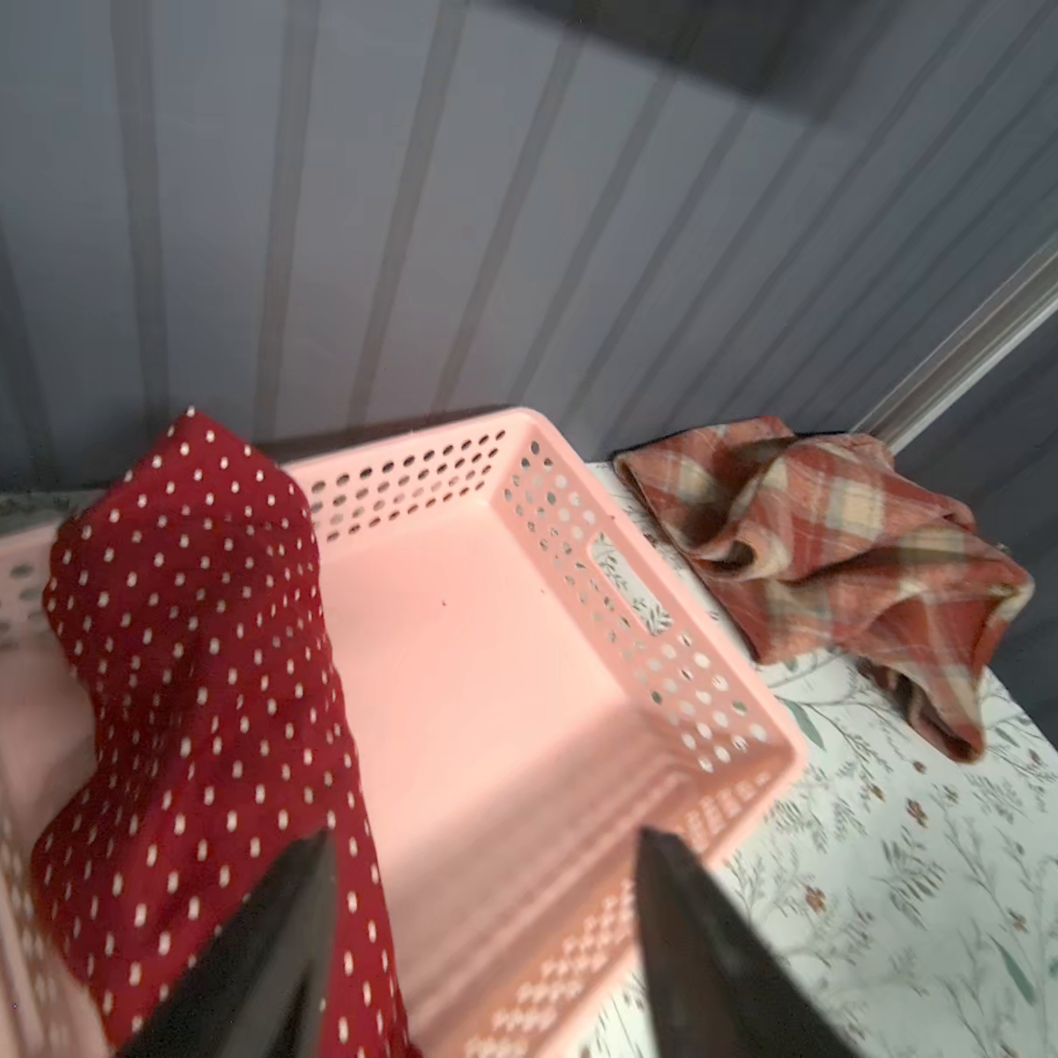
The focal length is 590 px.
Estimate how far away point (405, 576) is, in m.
0.382
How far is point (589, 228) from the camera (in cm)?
33.5
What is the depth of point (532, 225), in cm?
31.9
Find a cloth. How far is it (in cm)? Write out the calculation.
Pixel: (826, 548)
Endpoints: (627, 452), (998, 641)
Size in the image = sqrt((998 - 627)^2 + (641 - 452)^2) = 416 px
Physical size ≈ 34.3 cm
Depth = focal length * physical size / size in the image = 590 * 34.3 / 416 = 48.6 cm
